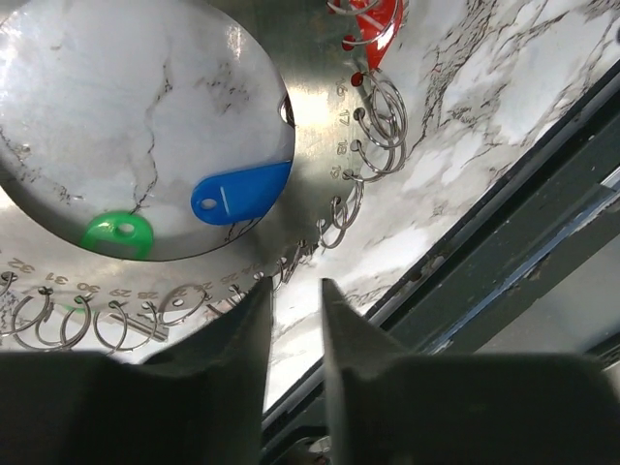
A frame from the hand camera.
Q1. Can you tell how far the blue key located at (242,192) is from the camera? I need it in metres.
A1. 0.140

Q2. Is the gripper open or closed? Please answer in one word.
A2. Open

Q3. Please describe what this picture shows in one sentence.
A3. A numbered metal ring with small wire rings threaded through its holes lies on a marble-patterned surface with blue, green and red plastic-topped items, beside a dark frame and with two dark gripper fingers in the foreground.

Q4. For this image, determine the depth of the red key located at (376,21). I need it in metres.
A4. 0.110

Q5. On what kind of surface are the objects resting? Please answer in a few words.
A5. A white and grey marble-patterned surface

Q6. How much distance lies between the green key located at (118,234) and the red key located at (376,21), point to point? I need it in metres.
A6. 0.110

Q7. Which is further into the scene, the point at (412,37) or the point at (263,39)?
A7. point at (412,37)

